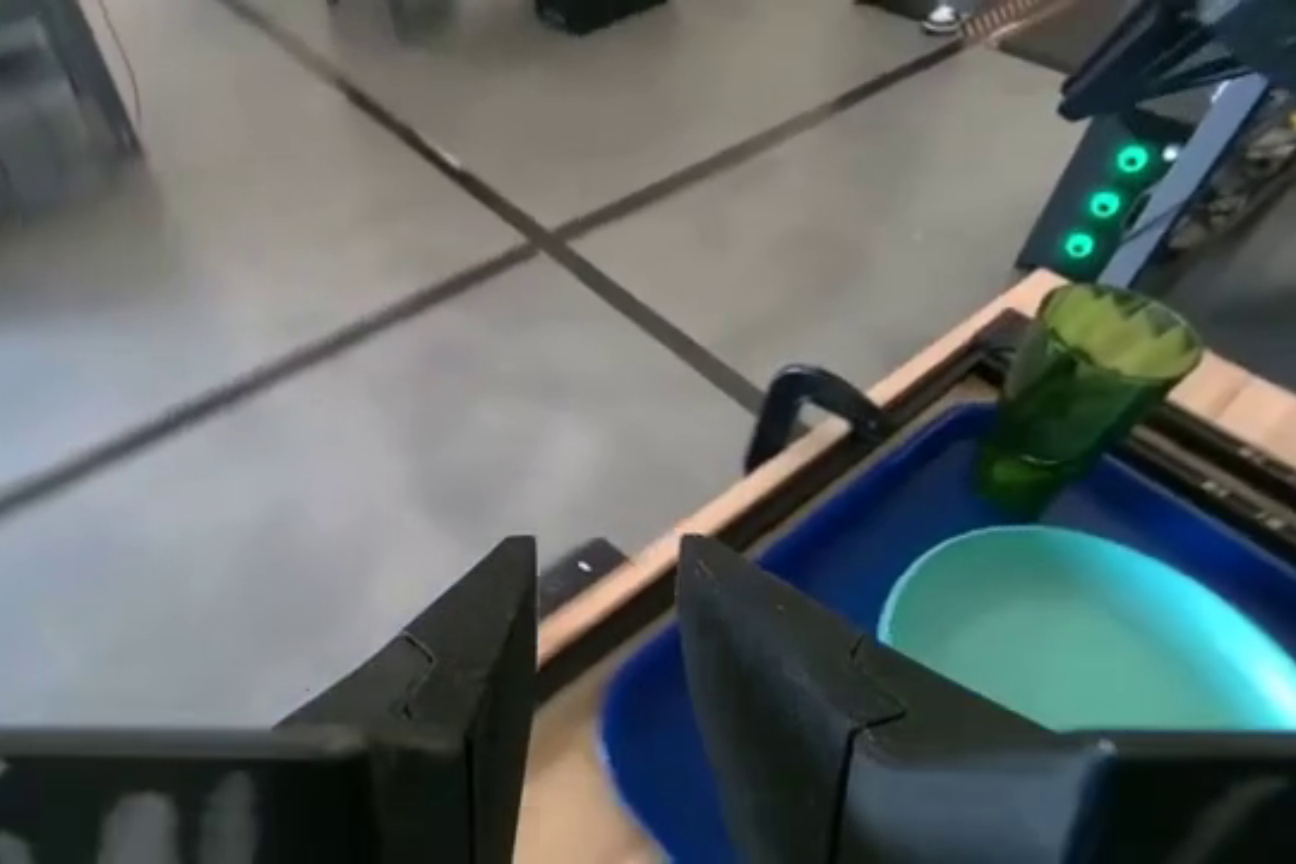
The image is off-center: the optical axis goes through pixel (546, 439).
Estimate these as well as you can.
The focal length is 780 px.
Report the vector from the camera to the cup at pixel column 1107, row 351 as three numbers in cm, with axes x right, y down, z forward.

[38.4, -6.0, 52.5]

